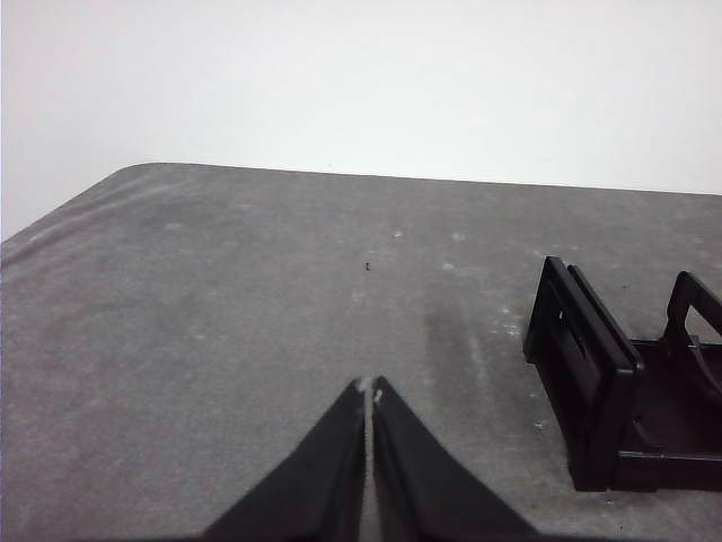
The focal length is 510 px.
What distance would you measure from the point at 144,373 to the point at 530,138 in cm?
55.9

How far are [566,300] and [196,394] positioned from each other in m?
0.230

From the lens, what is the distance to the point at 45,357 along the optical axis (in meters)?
0.344

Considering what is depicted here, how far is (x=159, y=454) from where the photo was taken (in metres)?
0.276

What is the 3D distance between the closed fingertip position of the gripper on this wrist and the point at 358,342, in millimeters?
250

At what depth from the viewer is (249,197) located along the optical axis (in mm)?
627

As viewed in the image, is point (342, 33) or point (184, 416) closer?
point (184, 416)

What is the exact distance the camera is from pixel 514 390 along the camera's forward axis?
1.095 feet

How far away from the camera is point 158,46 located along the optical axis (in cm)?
66.1

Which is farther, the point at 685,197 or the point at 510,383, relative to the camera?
the point at 685,197

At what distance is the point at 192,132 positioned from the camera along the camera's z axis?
70.9 centimetres

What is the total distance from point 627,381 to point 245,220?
1.403 ft

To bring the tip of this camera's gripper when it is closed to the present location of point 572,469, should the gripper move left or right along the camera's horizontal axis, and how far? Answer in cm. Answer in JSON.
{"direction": "right", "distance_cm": 10.7}

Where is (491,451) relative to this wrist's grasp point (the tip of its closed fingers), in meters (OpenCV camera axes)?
(0.067, 0.071, 0.164)

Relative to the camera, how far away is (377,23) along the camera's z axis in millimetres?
633

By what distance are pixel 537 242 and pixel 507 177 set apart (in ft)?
0.637

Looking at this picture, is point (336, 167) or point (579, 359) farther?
point (336, 167)

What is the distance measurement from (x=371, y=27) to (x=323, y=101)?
108mm

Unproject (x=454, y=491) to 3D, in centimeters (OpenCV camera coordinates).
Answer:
(1.2, 3.2, 7.5)

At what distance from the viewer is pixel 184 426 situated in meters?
0.295

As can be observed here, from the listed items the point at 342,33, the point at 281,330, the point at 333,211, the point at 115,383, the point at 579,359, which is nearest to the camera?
the point at 579,359

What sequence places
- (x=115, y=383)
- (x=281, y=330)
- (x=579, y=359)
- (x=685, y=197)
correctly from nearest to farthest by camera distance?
(x=579, y=359)
(x=115, y=383)
(x=281, y=330)
(x=685, y=197)

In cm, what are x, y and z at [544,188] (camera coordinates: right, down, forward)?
(23.9, -11.5, 70.3)

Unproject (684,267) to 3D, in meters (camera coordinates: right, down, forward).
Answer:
(0.309, -0.005, 0.506)

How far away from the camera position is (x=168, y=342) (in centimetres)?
36.4

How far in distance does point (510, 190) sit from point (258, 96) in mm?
357

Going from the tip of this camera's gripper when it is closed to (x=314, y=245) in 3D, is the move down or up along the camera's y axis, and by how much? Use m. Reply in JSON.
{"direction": "up", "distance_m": 0.056}
